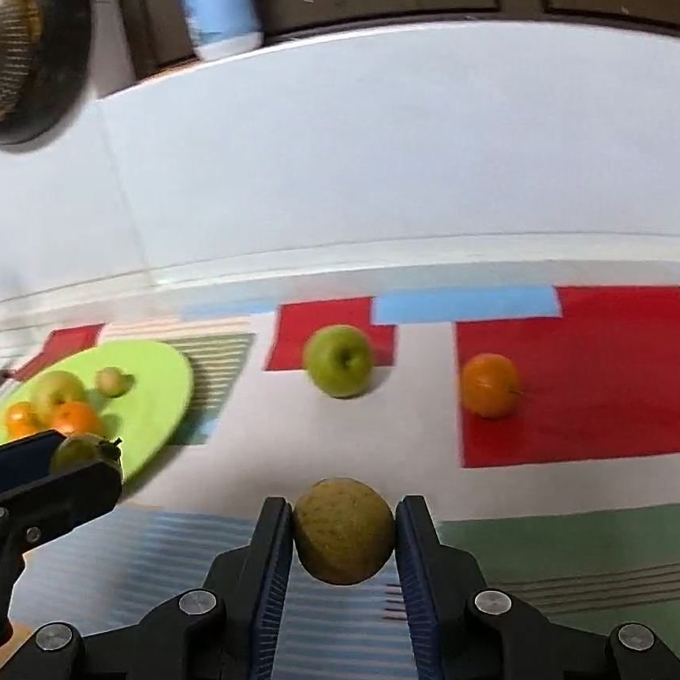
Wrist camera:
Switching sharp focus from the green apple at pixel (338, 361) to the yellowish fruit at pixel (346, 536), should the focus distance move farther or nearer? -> nearer
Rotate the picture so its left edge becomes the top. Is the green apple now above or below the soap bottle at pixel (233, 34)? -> below
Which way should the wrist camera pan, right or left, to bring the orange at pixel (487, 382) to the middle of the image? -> right
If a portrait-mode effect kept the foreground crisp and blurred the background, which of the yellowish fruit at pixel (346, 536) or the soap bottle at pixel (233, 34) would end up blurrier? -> the soap bottle
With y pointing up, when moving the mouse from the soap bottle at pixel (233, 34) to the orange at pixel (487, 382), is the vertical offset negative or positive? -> negative
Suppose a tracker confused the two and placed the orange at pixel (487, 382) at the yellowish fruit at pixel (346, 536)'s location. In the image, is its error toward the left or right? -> left
